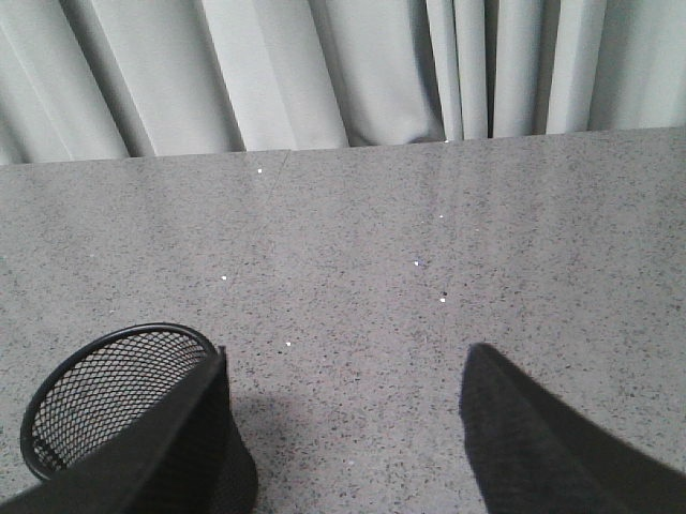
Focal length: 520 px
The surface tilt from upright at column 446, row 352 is 90 degrees.
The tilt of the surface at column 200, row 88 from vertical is 0 degrees.
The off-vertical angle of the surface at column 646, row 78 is 0 degrees.
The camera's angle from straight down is 52 degrees.
